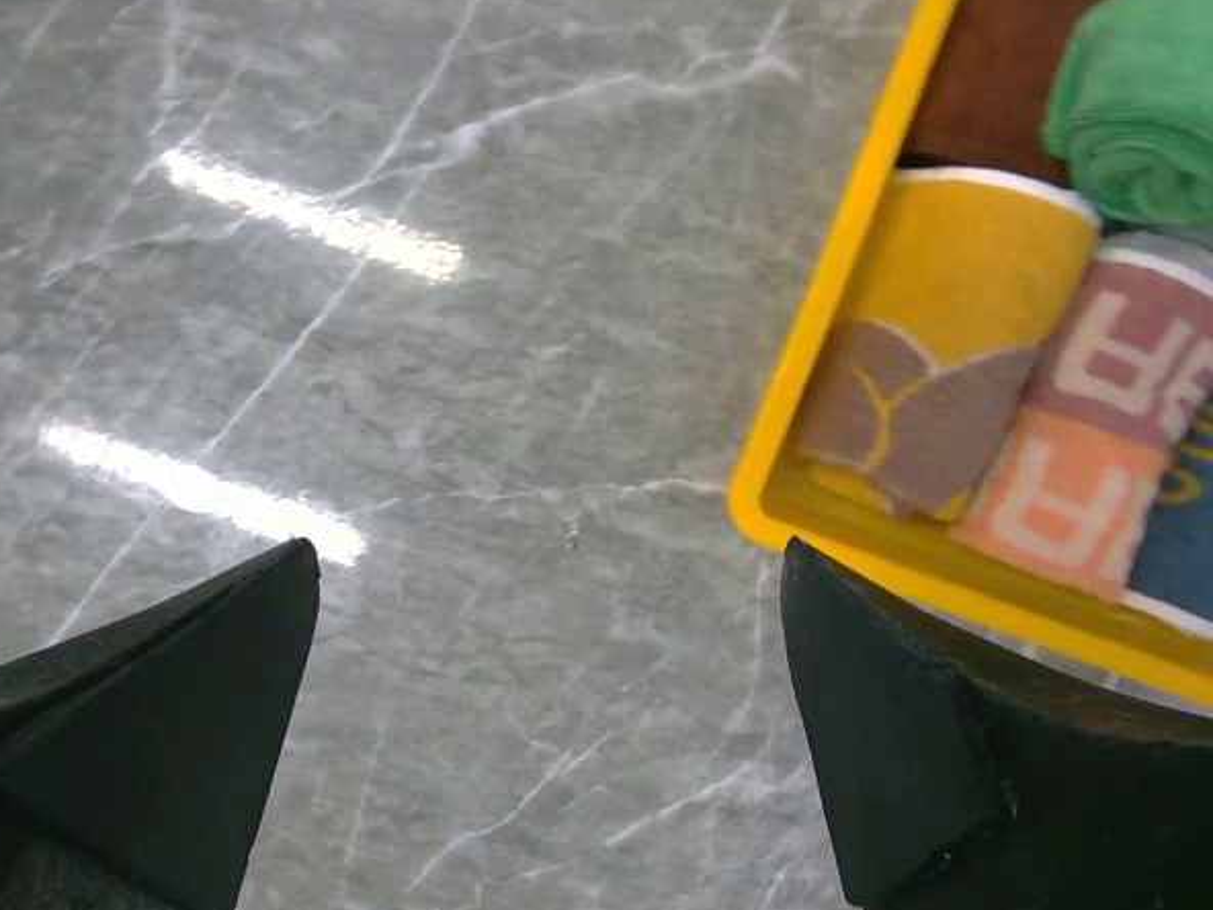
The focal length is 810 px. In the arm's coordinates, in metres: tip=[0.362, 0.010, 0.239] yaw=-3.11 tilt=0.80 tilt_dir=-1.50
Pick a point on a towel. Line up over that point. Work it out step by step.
Towel: at (974, 259)
Going straight down, the gripper lands at: (588, 462)
Offset right in the image: about 0.144 m
Offset up in the image: about 0.081 m
Image right, in the arm's axes = (cos(yaw), sin(yaw)) = (cos(-3.11), sin(-3.11)) = (-1.000, -0.032)
Image up, in the arm's axes = (-sin(yaw), cos(yaw)) = (0.032, -1.000)
Move = offset right * image right + offset up * image up = 0.144 * (-1.000, -0.032) + 0.081 * (0.032, -1.000) = (-0.141, -0.086) m
Goal = tip + move = (0.362, 0.010) + (-0.141, -0.086) = (0.221, -0.076) m
Length of the move = sqrt((-0.141)^2 + (-0.086)^2) = 0.165 m
Lined up before moving (within 0.02 m)? 0.165 >= 0.02, so no
